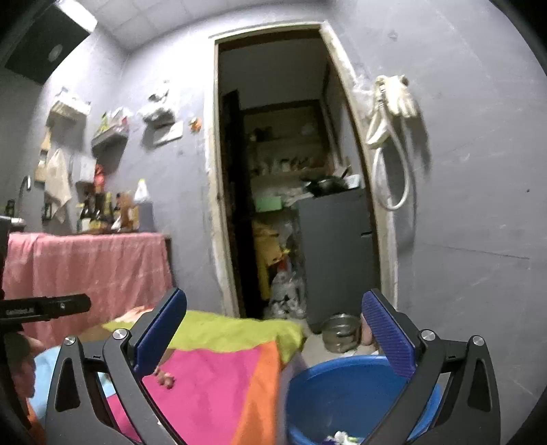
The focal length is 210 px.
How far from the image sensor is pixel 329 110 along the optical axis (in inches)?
71.78

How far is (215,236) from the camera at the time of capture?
0.859 metres

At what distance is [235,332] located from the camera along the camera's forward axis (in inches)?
14.18

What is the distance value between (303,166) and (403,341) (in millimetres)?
2130

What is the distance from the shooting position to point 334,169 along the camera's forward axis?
76.78 inches

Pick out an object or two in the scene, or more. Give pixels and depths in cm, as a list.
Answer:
- metal pot (339, 332): 93.9 cm
- grey cabinet (334, 250): 115.2 cm
- open doorway (290, 171): 207.2 cm
- blue basin (341, 387): 33.6 cm

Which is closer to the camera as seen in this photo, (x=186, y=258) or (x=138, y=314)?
(x=138, y=314)

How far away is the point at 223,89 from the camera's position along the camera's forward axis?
1.629 metres

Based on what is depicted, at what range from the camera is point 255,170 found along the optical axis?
209.7 cm

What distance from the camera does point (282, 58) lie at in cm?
131.2

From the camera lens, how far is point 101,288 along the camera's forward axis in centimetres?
42.5

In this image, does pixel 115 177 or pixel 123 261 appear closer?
pixel 123 261

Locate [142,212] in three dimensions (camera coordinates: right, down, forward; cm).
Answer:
(-51.4, -6.3, 72.6)

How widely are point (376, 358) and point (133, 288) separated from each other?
2.317 ft

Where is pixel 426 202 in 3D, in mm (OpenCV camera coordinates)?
(565, -93, 608)

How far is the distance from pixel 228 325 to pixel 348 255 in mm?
916

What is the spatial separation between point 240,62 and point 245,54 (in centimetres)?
9.8

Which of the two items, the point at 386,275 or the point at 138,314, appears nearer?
the point at 138,314
